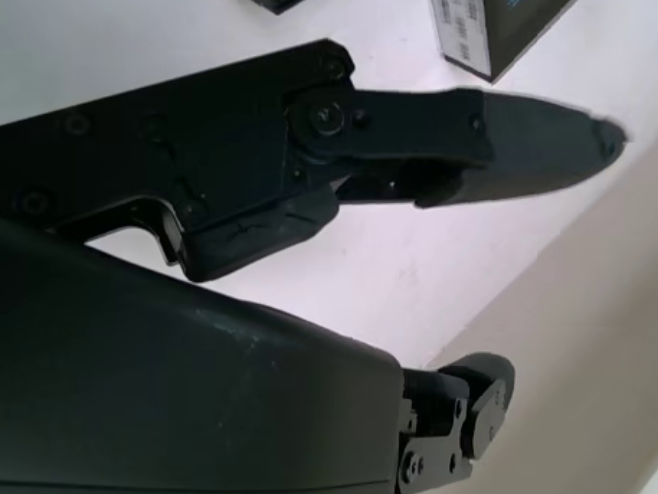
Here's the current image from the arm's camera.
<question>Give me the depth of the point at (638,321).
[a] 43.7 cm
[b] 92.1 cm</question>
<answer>b</answer>
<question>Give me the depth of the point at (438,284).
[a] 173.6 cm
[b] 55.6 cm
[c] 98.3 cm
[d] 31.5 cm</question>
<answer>b</answer>
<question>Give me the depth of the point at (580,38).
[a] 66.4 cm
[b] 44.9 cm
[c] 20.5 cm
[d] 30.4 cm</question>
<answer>b</answer>
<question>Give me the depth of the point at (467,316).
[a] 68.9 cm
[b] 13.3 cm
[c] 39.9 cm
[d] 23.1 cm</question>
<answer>a</answer>
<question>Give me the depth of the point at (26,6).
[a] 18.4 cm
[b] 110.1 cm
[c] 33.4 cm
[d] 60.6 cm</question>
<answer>a</answer>
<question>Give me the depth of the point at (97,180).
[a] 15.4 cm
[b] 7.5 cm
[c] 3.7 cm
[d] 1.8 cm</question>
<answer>b</answer>
